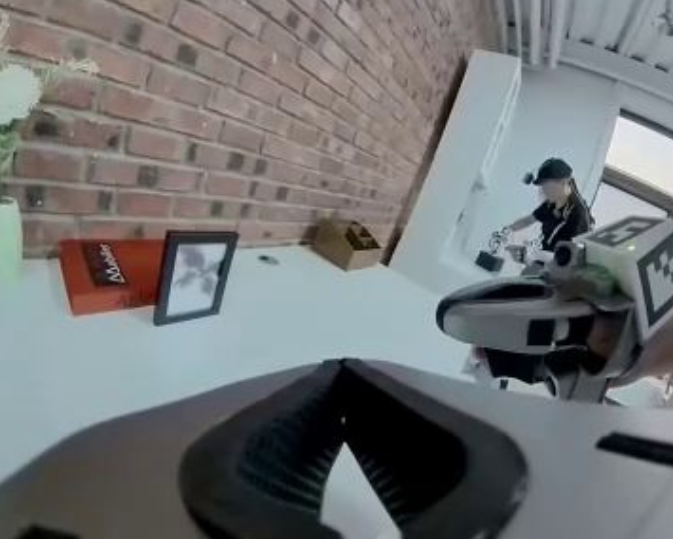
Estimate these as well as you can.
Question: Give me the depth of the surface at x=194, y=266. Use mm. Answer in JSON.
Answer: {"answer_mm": 401}

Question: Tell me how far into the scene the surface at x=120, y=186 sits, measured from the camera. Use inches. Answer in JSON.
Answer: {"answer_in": 16.9}

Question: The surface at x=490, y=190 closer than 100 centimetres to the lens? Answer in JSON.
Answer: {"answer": false}

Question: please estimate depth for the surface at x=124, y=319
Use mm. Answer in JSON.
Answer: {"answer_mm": 372}

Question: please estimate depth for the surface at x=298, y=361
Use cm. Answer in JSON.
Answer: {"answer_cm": 47.2}

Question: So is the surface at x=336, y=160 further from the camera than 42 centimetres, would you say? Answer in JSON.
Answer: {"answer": true}

